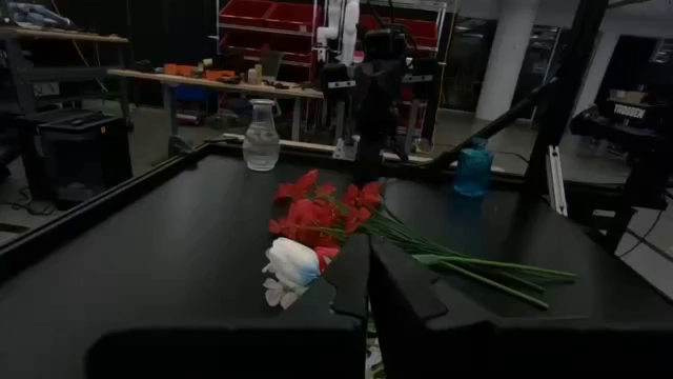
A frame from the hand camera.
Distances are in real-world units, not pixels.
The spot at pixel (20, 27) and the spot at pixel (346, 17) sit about 2.62 metres from each other.
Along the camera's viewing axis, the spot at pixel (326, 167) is 0.75 metres out.
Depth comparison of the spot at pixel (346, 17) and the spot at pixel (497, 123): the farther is the spot at pixel (346, 17).
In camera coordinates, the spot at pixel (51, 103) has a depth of 3.09 metres.
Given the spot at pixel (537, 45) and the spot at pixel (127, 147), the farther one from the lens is the spot at pixel (537, 45).
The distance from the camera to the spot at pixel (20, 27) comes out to 2.71 metres.
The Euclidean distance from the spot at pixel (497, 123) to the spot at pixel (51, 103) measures 3.86 metres.
